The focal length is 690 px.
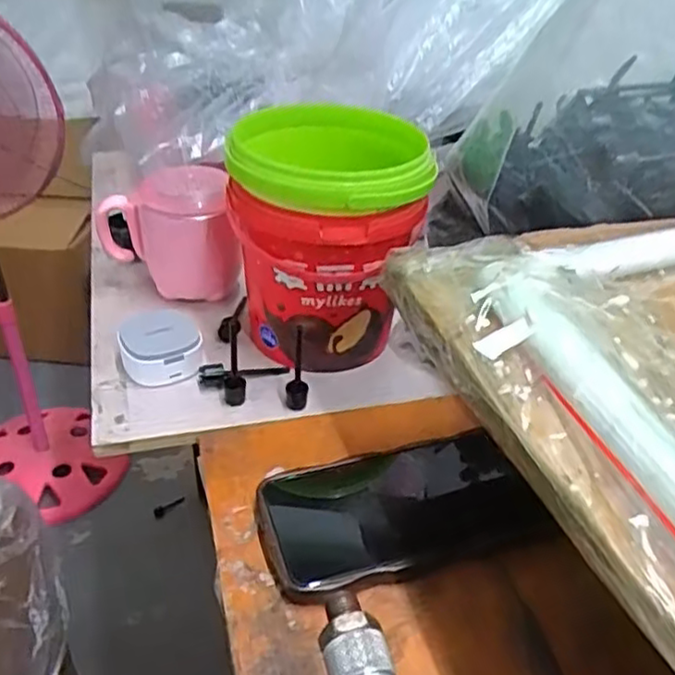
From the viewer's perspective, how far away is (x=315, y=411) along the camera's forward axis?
1.511 feet

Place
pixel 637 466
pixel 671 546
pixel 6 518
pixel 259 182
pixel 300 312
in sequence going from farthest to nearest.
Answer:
pixel 6 518 → pixel 300 312 → pixel 259 182 → pixel 637 466 → pixel 671 546

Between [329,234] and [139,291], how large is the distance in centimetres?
22.3

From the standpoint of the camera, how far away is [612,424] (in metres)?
0.245

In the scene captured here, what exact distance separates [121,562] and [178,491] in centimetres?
16.4

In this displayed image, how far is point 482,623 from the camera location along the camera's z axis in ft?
1.112

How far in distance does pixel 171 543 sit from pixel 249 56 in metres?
0.833

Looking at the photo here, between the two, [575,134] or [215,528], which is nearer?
[215,528]

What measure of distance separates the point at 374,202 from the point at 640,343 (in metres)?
0.178

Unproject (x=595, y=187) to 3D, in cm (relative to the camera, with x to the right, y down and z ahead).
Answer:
(15.6, -9.1, 41.7)

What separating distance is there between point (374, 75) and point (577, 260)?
0.273 metres

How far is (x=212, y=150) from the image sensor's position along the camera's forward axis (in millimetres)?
568

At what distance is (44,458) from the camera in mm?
1316

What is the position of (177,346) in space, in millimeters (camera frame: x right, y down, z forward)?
(-107, 6, 464)

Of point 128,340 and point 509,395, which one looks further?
point 128,340

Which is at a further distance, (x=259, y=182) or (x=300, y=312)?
(x=300, y=312)

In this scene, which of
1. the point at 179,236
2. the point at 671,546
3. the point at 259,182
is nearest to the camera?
the point at 671,546

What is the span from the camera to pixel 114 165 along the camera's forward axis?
2.457ft

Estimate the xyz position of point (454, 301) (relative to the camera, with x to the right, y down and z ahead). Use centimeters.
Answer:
(5.4, -1.7, 32.1)

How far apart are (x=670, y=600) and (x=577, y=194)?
27.6cm

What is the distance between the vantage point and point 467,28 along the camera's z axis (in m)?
0.527

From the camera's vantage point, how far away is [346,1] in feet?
2.078

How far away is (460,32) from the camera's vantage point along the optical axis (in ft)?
1.741
